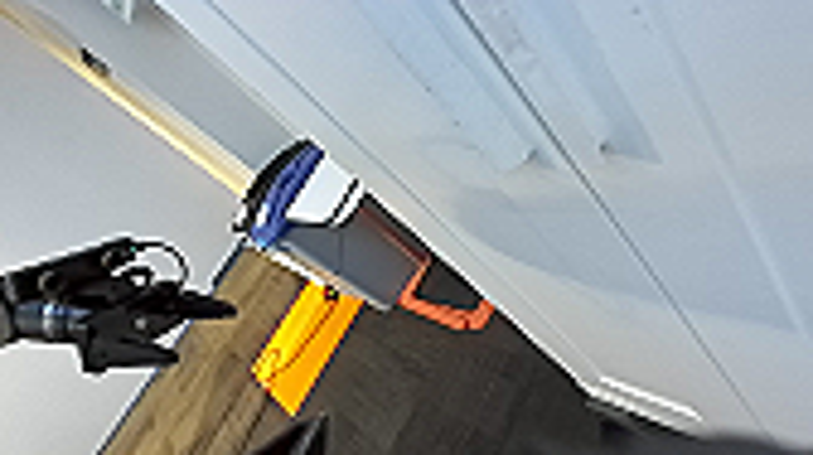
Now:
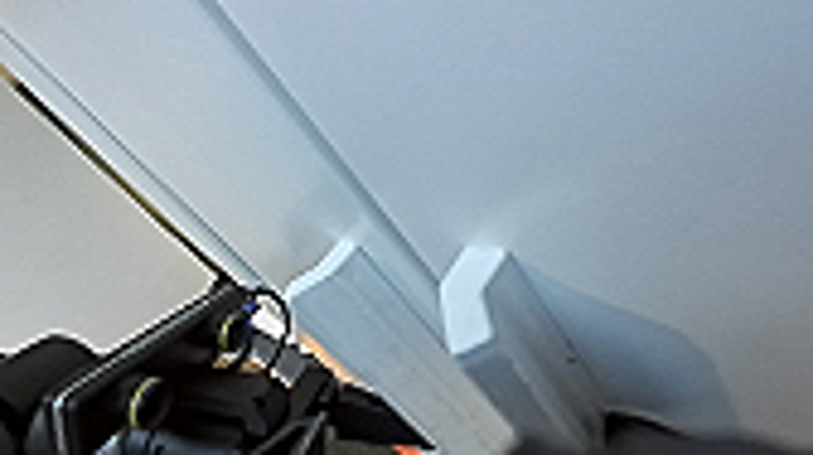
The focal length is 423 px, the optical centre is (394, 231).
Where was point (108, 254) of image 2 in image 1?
[142, 188]
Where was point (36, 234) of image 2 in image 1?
[75, 176]
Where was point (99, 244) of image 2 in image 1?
[132, 180]
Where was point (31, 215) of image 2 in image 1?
[67, 159]
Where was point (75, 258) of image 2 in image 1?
[114, 195]
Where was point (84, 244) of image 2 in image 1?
[119, 181]
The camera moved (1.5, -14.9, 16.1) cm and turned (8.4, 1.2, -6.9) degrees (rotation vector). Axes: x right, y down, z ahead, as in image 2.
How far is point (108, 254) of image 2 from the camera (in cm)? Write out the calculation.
In image 1: (142, 188)
Lens distortion: small
Corrected for the turn = (142, 188) rotated by (-8.4, -1.2, 6.9) degrees = (136, 219)
Disparity in y = 219 - 254 = -35 px
Pixels from centre = 219 - 231 = -12 px
Depth = (focal length × move down - pixels from centre × move ahead) / disparity = (423 × (-14.9) - (-12) × 16.1) / (-35) = (-6302.7 - (-193.2)) / (-35) = -6109.5 / (-35) = 174.6 cm
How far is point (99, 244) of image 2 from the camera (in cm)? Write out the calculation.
In image 1: (132, 180)
Lens distortion: small
Corrected for the turn = (132, 180) rotated by (-8.4, -1.2, 6.9) degrees = (127, 210)
Disparity in y = 210 - 244 = -34 px
Pixels from centre = 210 - 231 = -21 px
Depth = (focal length × move down - pixels from centre × move ahead) / disparity = (423 × (-14.9) - (-21) × 16.1) / (-34) = (-6302.7 - (-338.1)) / (-34) = -5964.6 / (-34) = 175.4 cm
